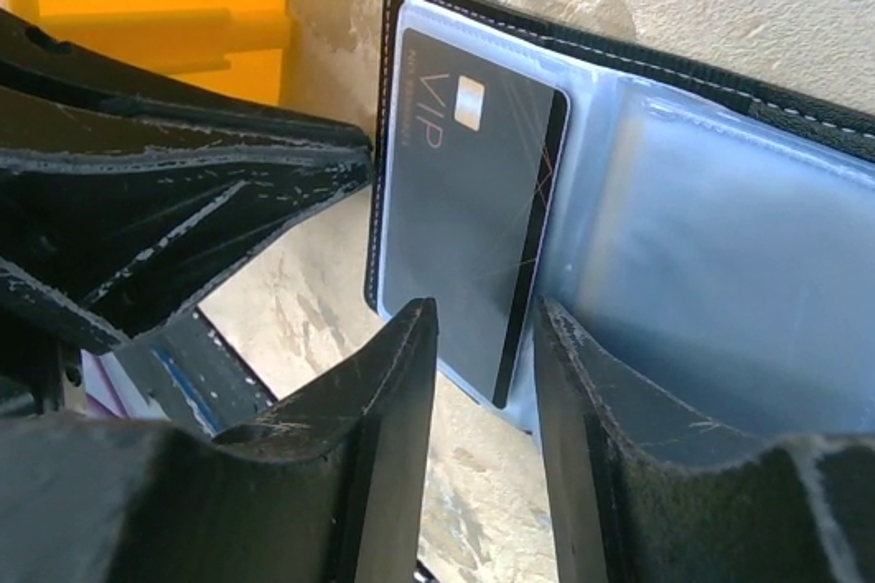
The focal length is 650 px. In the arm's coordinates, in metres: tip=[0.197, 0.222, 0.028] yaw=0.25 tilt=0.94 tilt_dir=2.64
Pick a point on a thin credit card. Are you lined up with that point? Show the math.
Thin credit card: pixel (477, 129)
Spot straight below the gripper: (508, 301)
Error right in the picture ≈ -0.008 m
Error up in the picture ≈ 0.040 m
Picture right, in the arm's axes = (cos(yaw), sin(yaw)) = (cos(0.25), sin(0.25)) = (0.969, 0.247)
Picture up, in the arm's axes = (-sin(yaw), cos(yaw)) = (-0.247, 0.969)
Move = error right × picture right + error up × picture up = -0.008 × (0.969, 0.247) + 0.040 × (-0.247, 0.969) = (-0.018, 0.037) m
Target = tip + move = (0.197, 0.222) + (-0.018, 0.037) = (0.179, 0.259) m
Distance to move = √((-0.018)² + 0.037²) = 0.041 m
Lined up (within 0.02 m)? 0.041 ≥ 0.02, so no
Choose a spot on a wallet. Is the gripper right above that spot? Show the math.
Wallet: pixel (783, 252)
Spot straight below the gripper: (508, 301)
Error right in the picture ≈ 0.061 m
Error up in the picture ≈ 0.026 m
Picture right, in the arm's axes = (cos(yaw), sin(yaw)) = (cos(0.25), sin(0.25)) = (0.969, 0.247)
Picture up, in the arm's axes = (-sin(yaw), cos(yaw)) = (-0.247, 0.969)
Move = error right × picture right + error up × picture up = 0.061 × (0.969, 0.247) + 0.026 × (-0.247, 0.969) = (0.053, 0.040) m
Target = tip + move = (0.197, 0.222) + (0.053, 0.040) = (0.250, 0.262) m
Distance to move = √(0.053² + 0.040²) = 0.066 m
Lined up (within 0.02 m)? 0.066 ≥ 0.02, so no
